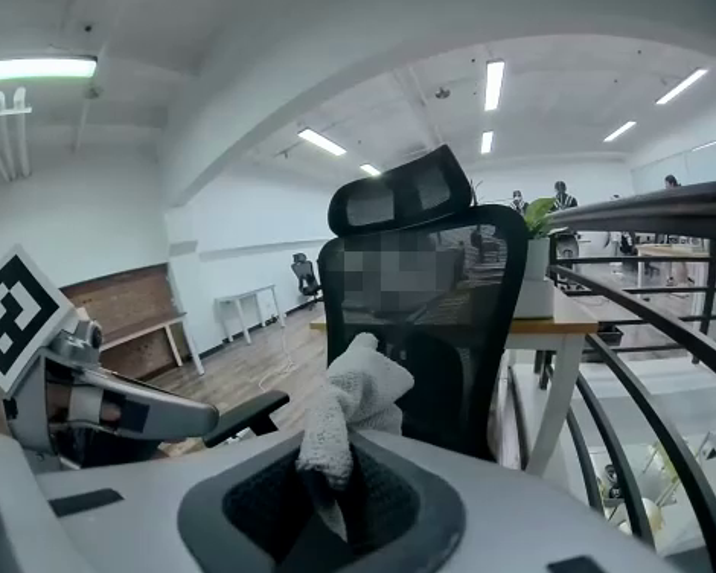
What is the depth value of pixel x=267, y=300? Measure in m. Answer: 3.954 metres.
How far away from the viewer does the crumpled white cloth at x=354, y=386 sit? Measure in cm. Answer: 10.3 centimetres.
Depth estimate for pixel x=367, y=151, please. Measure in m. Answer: 4.903 metres.
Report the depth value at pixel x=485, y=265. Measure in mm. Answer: 398 millimetres.
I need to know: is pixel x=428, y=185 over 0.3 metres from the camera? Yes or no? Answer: Yes.
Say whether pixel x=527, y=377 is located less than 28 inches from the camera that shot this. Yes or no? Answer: No.
